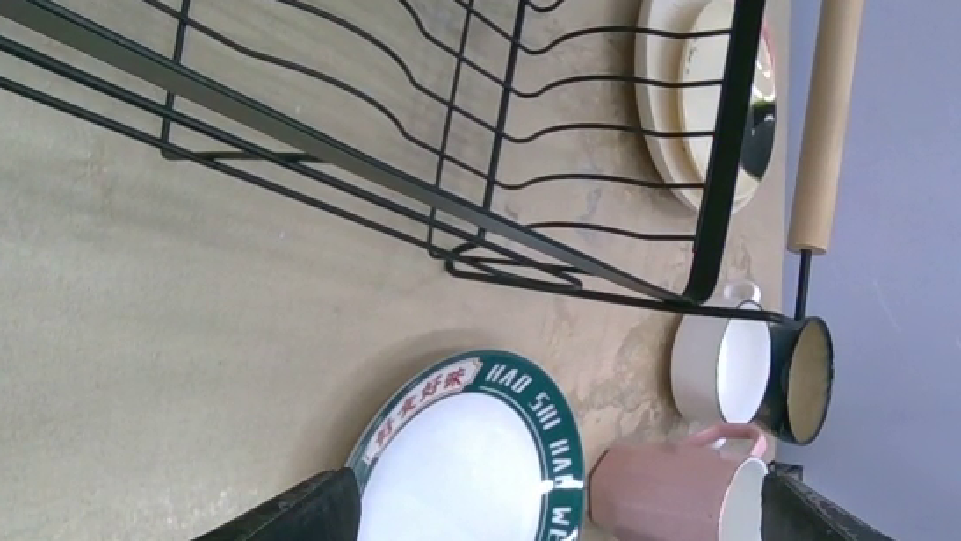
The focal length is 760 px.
> Which side of centre would the pink mug appear on in a copy of this photo wrongly mirrored left-to-right once, left or right?
left
> In the unaltered camera image, is the pink mug to the right or left of the gripper?
right
